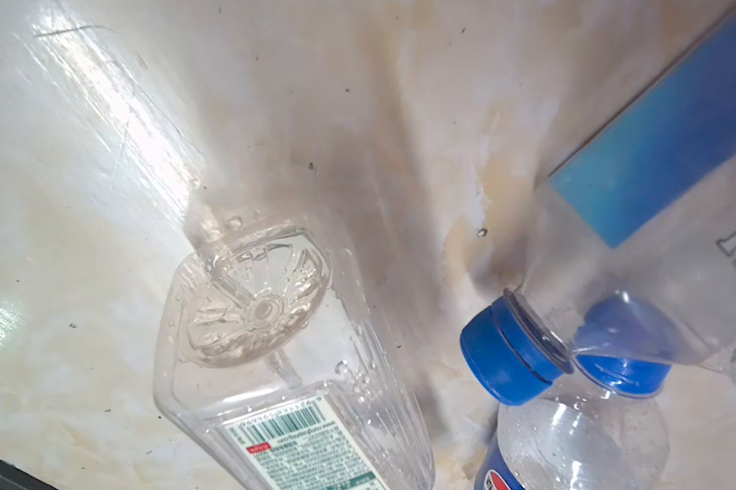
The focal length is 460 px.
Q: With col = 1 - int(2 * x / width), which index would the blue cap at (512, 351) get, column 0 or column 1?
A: column 0
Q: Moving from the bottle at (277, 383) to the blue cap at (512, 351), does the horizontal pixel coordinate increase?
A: yes
